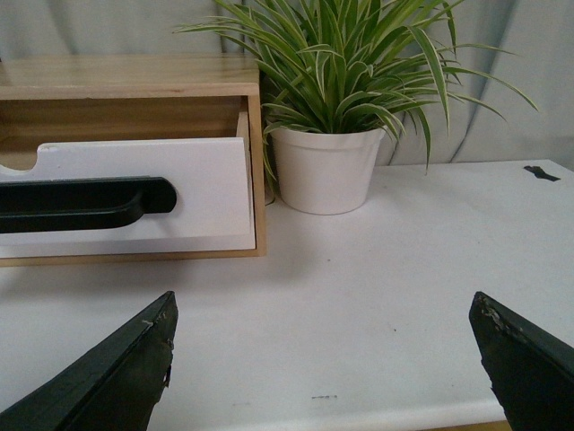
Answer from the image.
How far is the handle from where the fingertips are? (Unit: m) Number only.
Answer:
0.208
